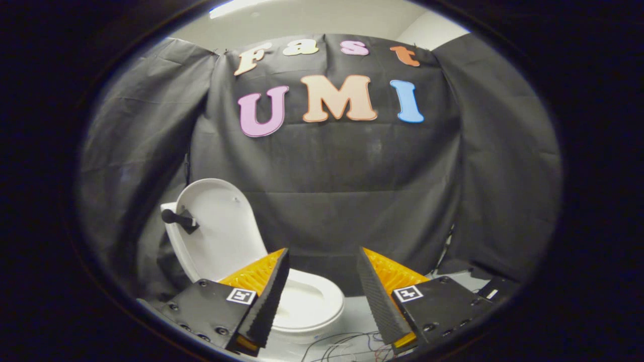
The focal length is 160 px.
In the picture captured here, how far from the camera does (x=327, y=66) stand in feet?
2.014

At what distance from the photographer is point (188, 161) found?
68.2 centimetres

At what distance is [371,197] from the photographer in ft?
2.380

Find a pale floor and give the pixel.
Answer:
[355,314]

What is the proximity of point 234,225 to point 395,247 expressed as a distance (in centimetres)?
75.1

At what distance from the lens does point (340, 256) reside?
2.479ft

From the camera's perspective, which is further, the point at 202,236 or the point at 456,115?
the point at 456,115

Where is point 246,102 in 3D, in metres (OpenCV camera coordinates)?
(-0.414, -0.508, 0.678)

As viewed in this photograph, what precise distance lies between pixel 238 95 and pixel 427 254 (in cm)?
146.6

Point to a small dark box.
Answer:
(496, 291)

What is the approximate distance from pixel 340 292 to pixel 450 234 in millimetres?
757

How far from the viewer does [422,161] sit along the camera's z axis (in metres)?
0.688

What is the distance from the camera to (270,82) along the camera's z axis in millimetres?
644

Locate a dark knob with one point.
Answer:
(176, 218)

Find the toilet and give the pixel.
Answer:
(307, 307)

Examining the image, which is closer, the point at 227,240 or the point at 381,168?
the point at 227,240

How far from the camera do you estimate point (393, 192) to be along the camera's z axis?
72.0cm

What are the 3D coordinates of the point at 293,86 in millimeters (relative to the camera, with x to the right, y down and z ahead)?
(-157, -561, 641)

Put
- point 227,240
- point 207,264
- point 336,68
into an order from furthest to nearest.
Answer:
point 336,68 → point 227,240 → point 207,264

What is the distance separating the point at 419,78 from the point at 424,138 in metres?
0.437

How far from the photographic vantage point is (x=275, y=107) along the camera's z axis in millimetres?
668
